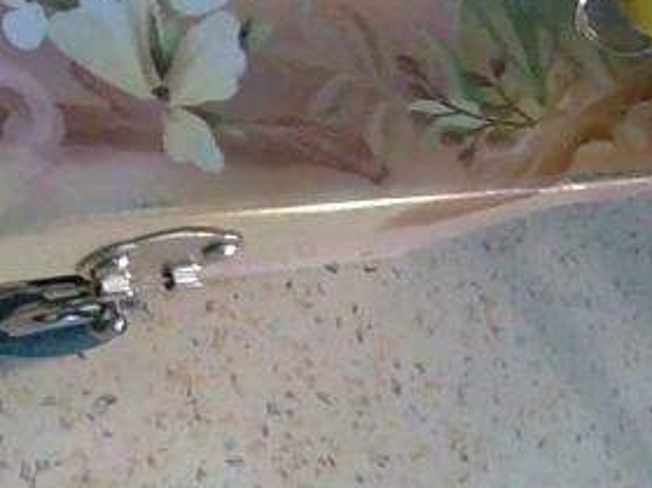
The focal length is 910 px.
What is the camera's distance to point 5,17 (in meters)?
0.100

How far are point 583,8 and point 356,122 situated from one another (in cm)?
6.4

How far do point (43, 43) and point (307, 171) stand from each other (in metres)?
0.039

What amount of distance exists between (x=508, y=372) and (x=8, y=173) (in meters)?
0.191

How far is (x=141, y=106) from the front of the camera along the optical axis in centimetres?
10.8

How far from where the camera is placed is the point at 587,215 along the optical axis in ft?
0.987

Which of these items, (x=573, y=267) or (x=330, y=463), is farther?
(x=573, y=267)

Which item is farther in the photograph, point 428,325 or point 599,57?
point 428,325

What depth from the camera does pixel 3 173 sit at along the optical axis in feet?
0.313

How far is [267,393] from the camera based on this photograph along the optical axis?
0.211 metres

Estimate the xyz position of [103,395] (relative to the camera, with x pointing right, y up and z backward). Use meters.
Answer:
(-0.046, -0.031, -0.186)

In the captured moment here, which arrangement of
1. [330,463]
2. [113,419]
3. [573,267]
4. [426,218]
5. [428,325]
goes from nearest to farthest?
[426,218]
[113,419]
[330,463]
[428,325]
[573,267]

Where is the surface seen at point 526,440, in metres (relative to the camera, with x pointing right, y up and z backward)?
(0.054, -0.053, -0.260)

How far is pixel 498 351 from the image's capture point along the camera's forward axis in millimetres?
261

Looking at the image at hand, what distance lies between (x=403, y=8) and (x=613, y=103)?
0.161ft

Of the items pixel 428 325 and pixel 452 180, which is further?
pixel 428 325

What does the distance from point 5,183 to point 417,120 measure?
0.064 metres

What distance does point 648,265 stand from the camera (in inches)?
12.40

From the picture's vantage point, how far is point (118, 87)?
10.7cm

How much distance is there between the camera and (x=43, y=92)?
10.1 cm

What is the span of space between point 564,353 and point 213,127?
0.190m

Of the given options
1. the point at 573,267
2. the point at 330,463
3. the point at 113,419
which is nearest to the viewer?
the point at 113,419

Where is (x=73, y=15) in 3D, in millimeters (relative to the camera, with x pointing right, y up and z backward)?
(-30, 27, -105)
